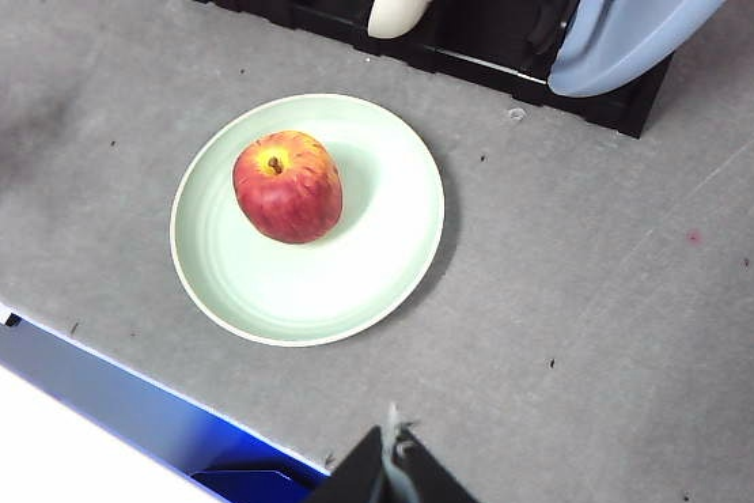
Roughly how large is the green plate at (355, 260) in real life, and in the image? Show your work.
Physical span: about 20.1 cm
Opposite edges: (181, 283), (433, 157)
Span in the image = sqrt((433 - 181)^2 + (283 - 157)^2) = 282 px
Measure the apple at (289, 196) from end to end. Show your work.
Physical span: about 7.5 cm
Opposite edges: (275, 131), (300, 242)
Span in the image = sqrt((300 - 275)^2 + (242 - 131)^2) = 114 px
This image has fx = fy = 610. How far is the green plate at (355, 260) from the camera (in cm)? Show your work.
Distance = focal length * physical span / span in the image = 610 * 20.1 / 282 = 43.5 cm
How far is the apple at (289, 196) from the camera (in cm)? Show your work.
Distance = focal length * physical span / span in the image = 610 * 7.5 / 114 = 40.1 cm
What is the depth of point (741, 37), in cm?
46.7
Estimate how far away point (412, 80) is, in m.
0.493
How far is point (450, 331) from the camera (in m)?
0.426
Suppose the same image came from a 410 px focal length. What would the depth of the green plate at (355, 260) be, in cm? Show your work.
Distance = focal length * physical span / span in the image = 410 * 20.1 / 282 = 29.2 cm
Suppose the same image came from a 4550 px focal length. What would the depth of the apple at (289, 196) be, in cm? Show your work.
Distance = focal length * physical span / span in the image = 4550 * 7.5 / 114 = 299.3 cm
